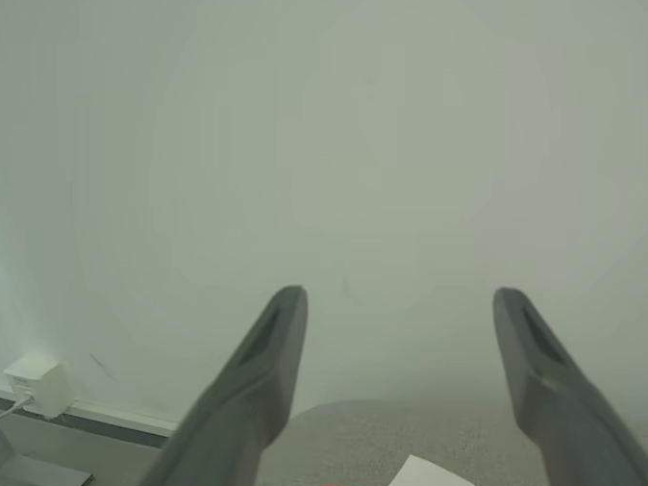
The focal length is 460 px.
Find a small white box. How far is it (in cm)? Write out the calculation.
Position in the image: (33, 374)
Endpoints: (25, 357), (58, 415)
Span in pixels = √((58 − 25)² + (415 − 357)²) = 67 px
Physical span ≈ 11.8 cm
Depth = focal length × physical span ÷ span in pixels = 460 × 11.8 ÷ 67 = 81.0 cm
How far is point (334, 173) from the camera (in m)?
0.497
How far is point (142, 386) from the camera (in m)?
0.750
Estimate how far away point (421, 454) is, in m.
0.371
